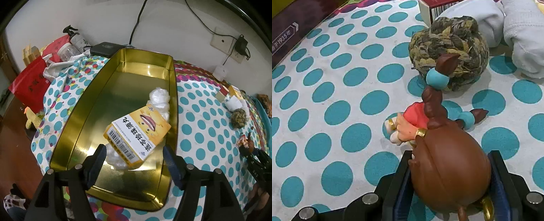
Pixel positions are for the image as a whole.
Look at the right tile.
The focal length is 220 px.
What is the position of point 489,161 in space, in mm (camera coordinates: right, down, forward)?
(38, 24, 96)

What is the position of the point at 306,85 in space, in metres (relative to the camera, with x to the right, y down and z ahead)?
(-0.106, -0.024, 0.206)

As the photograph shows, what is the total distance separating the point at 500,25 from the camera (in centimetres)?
15.5

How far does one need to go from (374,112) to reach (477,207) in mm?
99

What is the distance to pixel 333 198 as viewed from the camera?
0.13 meters

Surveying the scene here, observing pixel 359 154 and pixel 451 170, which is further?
pixel 359 154

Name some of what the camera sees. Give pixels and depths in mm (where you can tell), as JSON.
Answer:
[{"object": "red-and-white carton", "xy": [445, 2], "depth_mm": 200}, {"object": "dried tea ball", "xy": [448, 48]}, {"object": "doll figurine", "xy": [448, 169], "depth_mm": 87}]

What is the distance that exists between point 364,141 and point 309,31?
8.49 inches

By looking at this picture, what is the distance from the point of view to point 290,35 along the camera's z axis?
0.25 meters

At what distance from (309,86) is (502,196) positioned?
0.20 meters

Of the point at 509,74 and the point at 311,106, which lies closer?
the point at 509,74

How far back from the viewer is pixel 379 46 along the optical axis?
0.22 m

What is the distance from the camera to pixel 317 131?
0.17 m

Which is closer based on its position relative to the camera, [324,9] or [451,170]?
[451,170]

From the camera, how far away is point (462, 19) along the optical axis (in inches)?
5.30

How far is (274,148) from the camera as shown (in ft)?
0.54

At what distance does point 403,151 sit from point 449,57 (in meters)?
0.07

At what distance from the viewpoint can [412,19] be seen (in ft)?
0.79
